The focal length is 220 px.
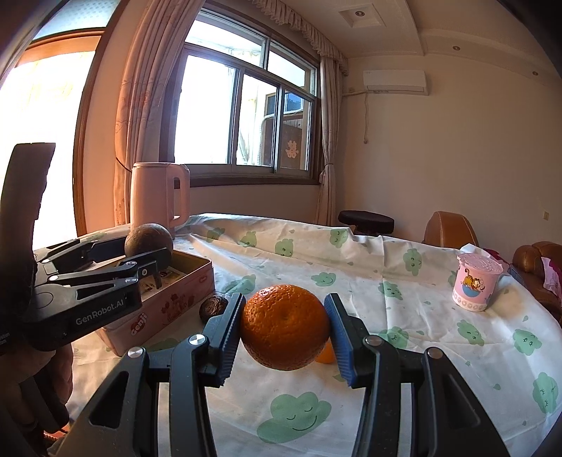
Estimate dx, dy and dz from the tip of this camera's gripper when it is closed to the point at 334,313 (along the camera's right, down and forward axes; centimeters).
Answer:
(2.3, -0.3, -3.3)

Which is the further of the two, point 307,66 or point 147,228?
point 307,66

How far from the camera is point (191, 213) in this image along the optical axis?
4.426 ft

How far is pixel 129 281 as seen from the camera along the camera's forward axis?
101 millimetres

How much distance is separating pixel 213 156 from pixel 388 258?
4.807 ft

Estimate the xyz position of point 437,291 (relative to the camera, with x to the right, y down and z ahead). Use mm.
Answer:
(303, 96, 338)

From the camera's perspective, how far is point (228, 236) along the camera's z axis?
52.7 cm

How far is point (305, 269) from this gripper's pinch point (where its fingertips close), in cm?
29.9

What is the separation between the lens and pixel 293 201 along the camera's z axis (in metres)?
2.168

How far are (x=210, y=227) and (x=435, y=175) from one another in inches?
93.43

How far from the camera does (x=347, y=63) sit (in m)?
2.033

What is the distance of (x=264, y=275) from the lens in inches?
14.75

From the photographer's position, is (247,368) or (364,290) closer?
(247,368)

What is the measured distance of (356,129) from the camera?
230.9 centimetres

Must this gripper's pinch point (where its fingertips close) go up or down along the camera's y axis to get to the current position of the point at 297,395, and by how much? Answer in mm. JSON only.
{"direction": "down", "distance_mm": 102}

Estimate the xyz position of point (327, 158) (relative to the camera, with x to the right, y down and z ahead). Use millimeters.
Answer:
(508, -952, 2300)

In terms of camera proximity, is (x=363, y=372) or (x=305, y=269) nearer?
(x=363, y=372)

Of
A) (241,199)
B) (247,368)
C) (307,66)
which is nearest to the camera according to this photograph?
(247,368)

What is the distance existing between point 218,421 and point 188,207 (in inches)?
19.75

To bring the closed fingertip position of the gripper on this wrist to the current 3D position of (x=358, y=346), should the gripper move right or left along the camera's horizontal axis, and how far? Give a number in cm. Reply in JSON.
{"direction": "right", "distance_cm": 2.7}

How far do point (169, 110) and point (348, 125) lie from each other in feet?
7.043

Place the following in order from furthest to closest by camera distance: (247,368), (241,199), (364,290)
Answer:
(241,199) > (364,290) > (247,368)

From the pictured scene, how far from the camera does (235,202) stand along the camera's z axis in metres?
1.620

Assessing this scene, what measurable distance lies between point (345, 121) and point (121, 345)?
2.906m

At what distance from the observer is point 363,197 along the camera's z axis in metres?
2.460

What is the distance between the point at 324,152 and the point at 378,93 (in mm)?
1100

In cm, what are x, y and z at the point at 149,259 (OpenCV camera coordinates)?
(-10.6, 1.3, 14.6)
